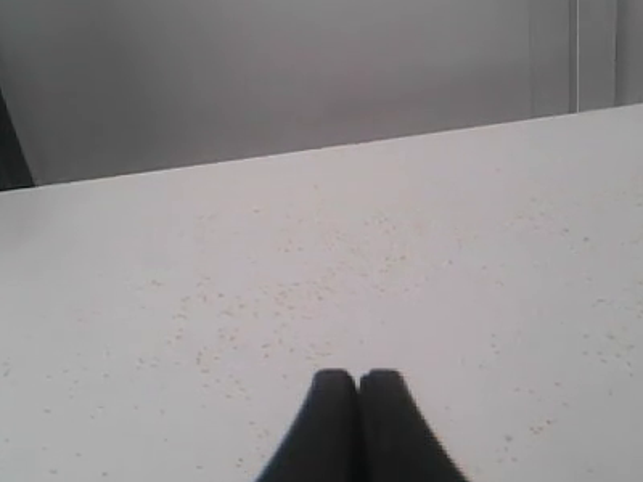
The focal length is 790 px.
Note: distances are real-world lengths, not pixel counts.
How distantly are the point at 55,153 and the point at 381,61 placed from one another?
454mm

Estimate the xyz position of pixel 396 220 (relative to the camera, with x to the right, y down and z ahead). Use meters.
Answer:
(0.056, -0.015, 0.585)

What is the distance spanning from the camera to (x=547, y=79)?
3.589 ft

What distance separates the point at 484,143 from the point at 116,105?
55.9cm

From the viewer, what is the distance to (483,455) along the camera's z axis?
36.9cm

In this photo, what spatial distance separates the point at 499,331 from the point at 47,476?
0.818 ft

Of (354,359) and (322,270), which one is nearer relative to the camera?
(354,359)

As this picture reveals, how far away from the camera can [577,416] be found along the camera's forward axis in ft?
1.248

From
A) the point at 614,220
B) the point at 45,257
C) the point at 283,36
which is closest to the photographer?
the point at 614,220

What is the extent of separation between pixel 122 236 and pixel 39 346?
142 millimetres

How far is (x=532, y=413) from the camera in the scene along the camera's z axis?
38.8 centimetres

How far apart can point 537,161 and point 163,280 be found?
0.311 metres

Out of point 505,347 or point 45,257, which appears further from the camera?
point 45,257

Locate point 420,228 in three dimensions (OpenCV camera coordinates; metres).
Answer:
(0.072, -0.009, 0.569)

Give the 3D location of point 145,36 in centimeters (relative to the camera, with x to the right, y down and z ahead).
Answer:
(-22.4, -26.2, 101.2)

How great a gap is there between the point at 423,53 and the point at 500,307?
0.660 meters

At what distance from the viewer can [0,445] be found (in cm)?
43.2

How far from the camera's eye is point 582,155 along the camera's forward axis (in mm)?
632

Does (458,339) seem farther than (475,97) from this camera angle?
No

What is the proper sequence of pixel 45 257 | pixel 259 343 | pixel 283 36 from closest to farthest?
1. pixel 259 343
2. pixel 45 257
3. pixel 283 36

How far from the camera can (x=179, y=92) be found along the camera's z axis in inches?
41.29

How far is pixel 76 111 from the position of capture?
1048mm

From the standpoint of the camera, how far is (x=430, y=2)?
102.8cm
